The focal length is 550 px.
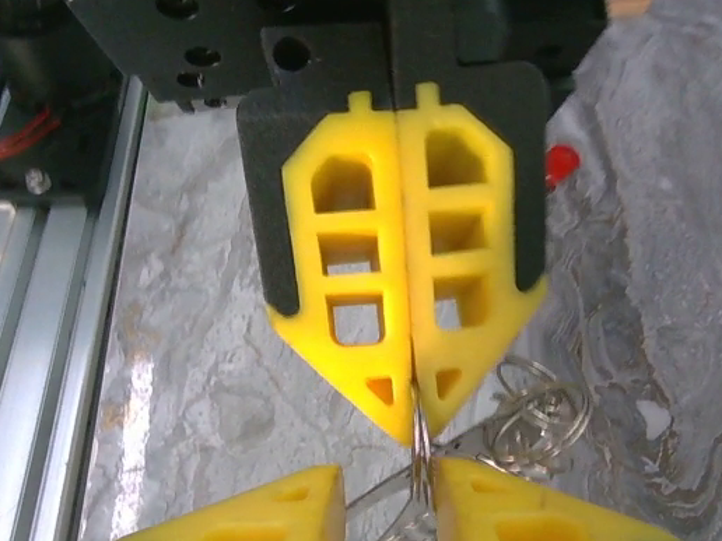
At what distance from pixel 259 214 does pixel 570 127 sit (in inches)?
14.62

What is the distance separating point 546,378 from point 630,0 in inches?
15.14

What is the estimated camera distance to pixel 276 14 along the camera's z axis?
96 mm

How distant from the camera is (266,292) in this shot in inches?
3.77

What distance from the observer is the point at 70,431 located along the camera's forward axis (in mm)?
273

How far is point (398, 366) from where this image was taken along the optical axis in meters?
0.10

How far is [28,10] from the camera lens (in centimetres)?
29.6

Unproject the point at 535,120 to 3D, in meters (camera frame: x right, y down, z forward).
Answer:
(0.030, -0.026, 0.093)

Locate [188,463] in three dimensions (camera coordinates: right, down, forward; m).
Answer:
(-0.084, 0.094, 0.266)

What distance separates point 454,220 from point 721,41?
52.9 centimetres

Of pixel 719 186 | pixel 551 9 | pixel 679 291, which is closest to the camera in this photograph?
pixel 551 9

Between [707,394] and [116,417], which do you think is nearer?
[116,417]

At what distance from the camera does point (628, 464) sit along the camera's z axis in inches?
10.82

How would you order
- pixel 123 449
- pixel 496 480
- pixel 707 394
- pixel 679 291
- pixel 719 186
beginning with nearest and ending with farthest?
pixel 496 480 < pixel 123 449 < pixel 707 394 < pixel 679 291 < pixel 719 186

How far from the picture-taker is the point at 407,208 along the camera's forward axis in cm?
9.3

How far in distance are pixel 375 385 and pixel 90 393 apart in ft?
0.77

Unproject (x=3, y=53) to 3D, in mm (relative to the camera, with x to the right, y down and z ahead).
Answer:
(-208, -126, 327)

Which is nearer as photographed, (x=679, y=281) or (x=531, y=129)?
(x=531, y=129)

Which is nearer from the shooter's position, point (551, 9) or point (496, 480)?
point (496, 480)

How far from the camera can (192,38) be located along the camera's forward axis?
0.10m

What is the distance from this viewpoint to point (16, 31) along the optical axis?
1.026 feet

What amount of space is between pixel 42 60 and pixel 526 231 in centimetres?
34.2
